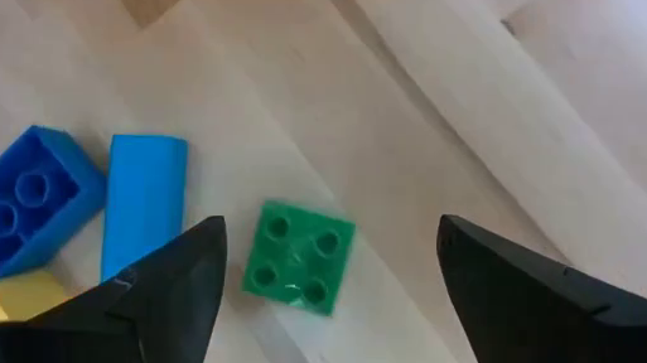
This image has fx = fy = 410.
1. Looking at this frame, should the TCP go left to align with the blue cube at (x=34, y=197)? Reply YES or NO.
YES
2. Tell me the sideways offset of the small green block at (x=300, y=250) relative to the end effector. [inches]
0.5 in left
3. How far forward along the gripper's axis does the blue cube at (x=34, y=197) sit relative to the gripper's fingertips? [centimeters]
about 3.5 cm
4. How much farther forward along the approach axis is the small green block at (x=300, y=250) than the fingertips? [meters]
about 0.020 m
